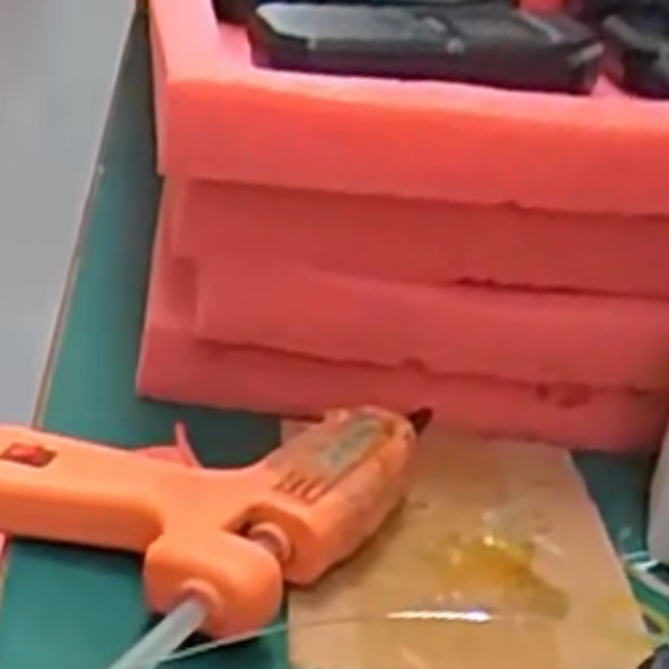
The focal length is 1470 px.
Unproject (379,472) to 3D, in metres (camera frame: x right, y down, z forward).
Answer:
(0.013, 0.040, 0.431)

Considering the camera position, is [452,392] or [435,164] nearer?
[435,164]

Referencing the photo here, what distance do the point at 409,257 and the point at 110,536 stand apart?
0.138m

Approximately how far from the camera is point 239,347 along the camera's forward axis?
0.498 meters

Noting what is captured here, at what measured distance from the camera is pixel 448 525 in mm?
454

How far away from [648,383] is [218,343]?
0.484 ft

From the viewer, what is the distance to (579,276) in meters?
0.495

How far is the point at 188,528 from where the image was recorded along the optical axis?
0.397 meters

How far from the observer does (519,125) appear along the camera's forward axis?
45.5 cm

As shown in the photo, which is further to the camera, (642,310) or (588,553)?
(642,310)

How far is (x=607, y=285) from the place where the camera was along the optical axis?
49.8 cm

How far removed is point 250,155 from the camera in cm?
45.2

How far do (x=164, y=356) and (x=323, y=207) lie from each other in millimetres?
79

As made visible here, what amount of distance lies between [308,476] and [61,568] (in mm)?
76

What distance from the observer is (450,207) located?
1.526 feet

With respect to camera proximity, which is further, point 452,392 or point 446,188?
point 452,392

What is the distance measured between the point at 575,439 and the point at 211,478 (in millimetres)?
162

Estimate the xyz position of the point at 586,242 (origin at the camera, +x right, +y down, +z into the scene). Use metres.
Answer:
(0.079, -0.029, 0.484)

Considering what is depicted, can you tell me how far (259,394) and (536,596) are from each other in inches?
5.06

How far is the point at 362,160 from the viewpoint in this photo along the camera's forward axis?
456mm

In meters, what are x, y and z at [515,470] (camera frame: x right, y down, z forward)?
(0.061, 0.046, 0.501)
